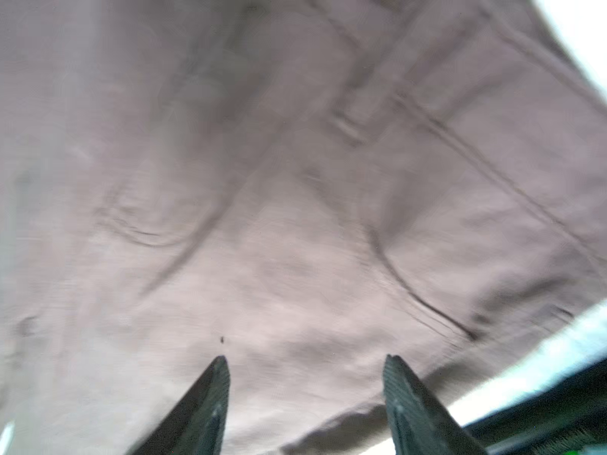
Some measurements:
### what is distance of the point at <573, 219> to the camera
approx. 10.6 cm

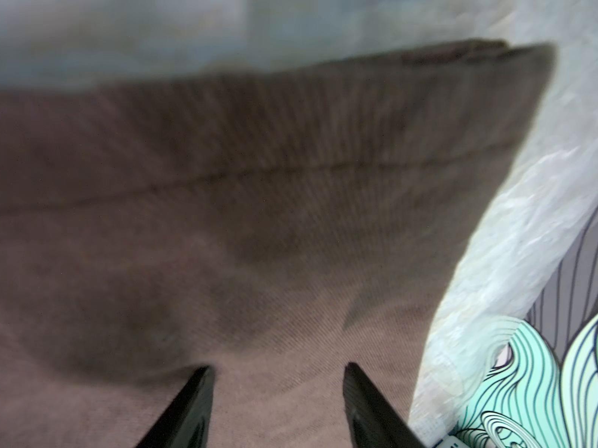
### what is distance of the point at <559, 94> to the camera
approx. 13.7 cm

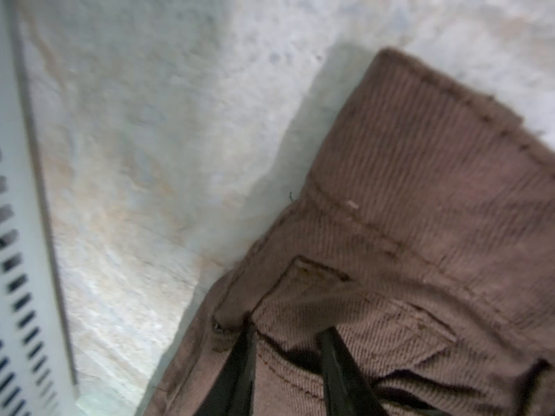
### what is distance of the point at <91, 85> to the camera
approx. 8.7 cm

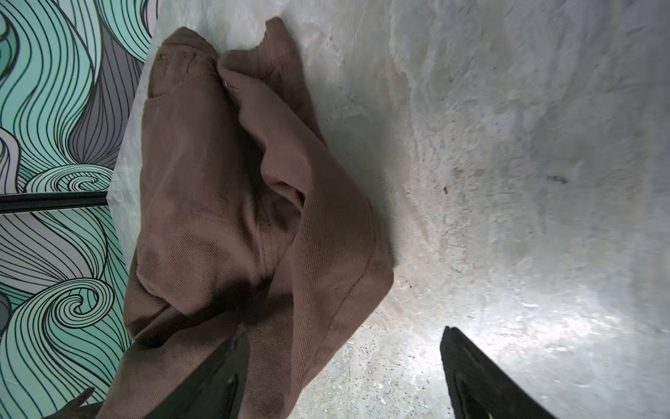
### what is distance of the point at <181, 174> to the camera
approx. 20.1 cm

